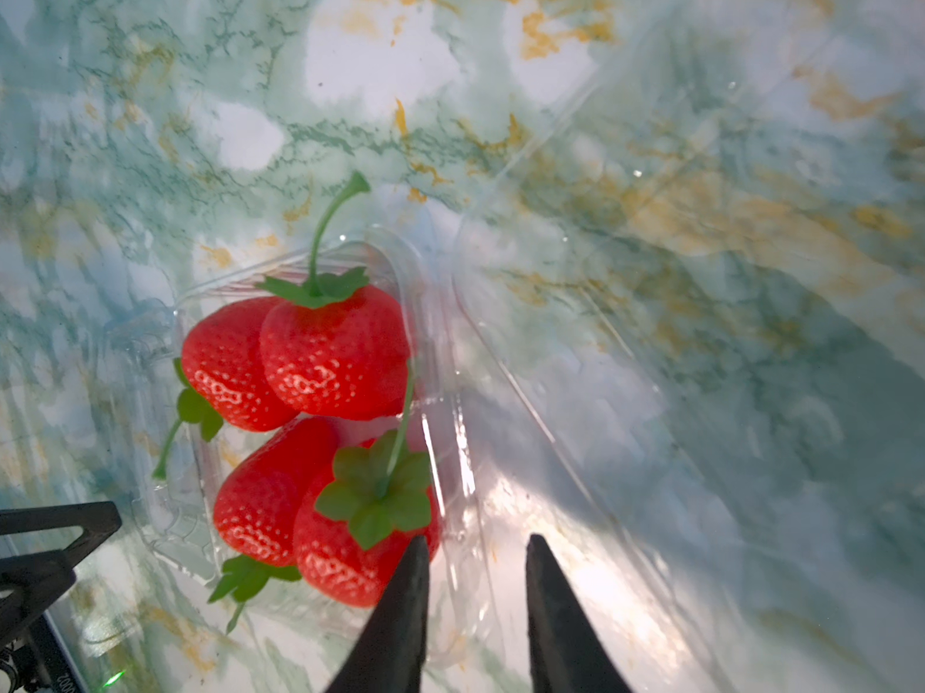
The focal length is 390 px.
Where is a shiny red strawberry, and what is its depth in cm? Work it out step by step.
Location: (222, 364)
Opposite edges: (226, 305), (245, 429)
Apparent size = √((245 - 226)² + (429 - 305)²) = 125 px
True size ≈ 3.5 cm
Depth = focal length × true size / apparent size = 390 × 3.5 / 125 = 10.9 cm
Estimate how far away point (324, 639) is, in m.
0.153
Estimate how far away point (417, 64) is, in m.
0.112
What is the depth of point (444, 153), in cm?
11.1
